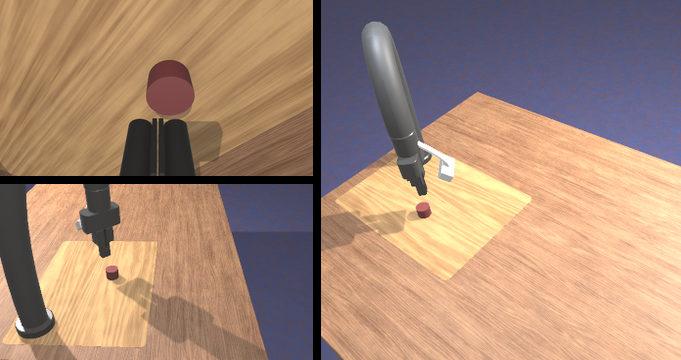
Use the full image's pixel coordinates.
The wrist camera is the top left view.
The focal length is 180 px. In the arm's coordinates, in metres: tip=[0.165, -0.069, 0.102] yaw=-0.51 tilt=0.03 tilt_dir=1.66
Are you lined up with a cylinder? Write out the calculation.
Cylinder: pixel (169, 88)
Where the gripper would land: (159, 85)
Offset right in the picture ≈ 0.008 m
Offset up in the picture ≈ -0.002 m
Picture right, in the arm's axes = (cos(yaw), sin(yaw)) = (cos(-0.51), sin(-0.51)) = (0.873, -0.488)
Picture up, in the arm's axes = (-sin(yaw), cos(yaw)) = (0.488, 0.873)
Move = offset right × picture right + offset up × picture up = 0.008 × (0.873, -0.488) + (-0.002) × (0.488, 0.873) = (0.006, -0.006) m
New position = tip + move = (0.165, -0.069) + (0.006, -0.006) = (0.171, -0.075) m
Length of the move = √(0.006² + (-0.006)²) = 0.008 m
Lined up (within 0.02 m)? 0.008 < 0.02, so yes
